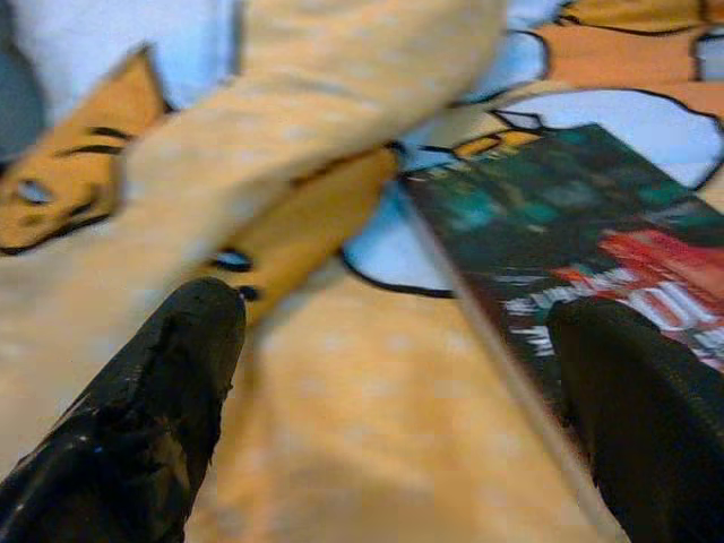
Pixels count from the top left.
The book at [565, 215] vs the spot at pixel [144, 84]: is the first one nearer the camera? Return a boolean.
True
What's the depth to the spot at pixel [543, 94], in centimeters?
About 33.3 cm
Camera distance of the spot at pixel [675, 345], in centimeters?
About 7.2 cm
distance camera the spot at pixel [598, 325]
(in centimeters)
About 8.2 cm
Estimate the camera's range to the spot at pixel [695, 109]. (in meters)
About 0.300 m
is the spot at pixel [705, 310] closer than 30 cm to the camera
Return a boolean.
True
